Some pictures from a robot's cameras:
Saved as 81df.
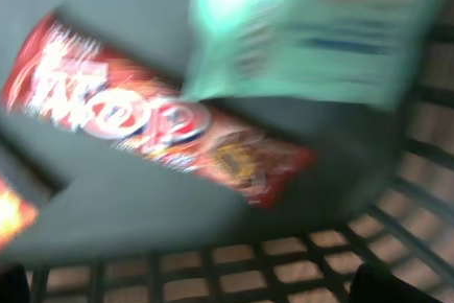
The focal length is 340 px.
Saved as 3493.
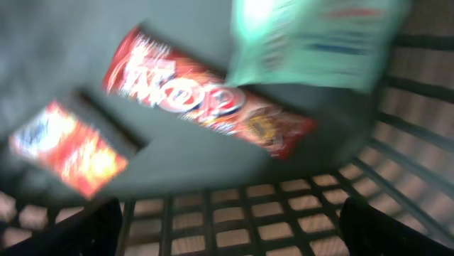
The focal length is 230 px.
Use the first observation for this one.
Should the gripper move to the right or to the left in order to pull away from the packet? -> right
